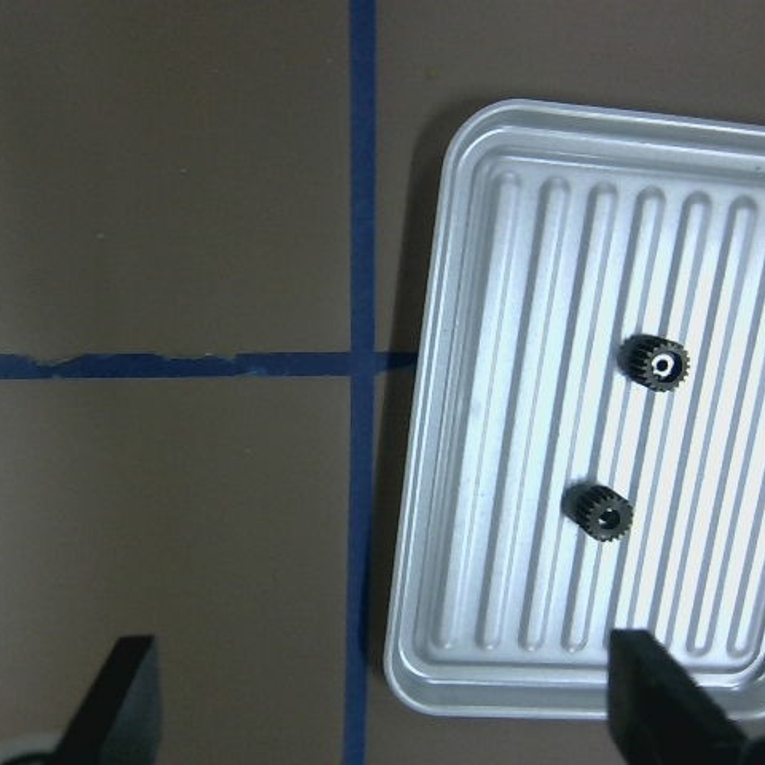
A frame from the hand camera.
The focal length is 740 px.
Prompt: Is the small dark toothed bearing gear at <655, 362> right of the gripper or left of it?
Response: right

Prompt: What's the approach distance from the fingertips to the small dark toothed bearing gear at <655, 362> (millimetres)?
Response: 159

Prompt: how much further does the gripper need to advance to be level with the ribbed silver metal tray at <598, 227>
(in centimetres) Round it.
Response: 16

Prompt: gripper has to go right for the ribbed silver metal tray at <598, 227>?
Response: Yes

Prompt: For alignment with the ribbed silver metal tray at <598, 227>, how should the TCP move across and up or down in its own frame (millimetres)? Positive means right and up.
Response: [101, 105]

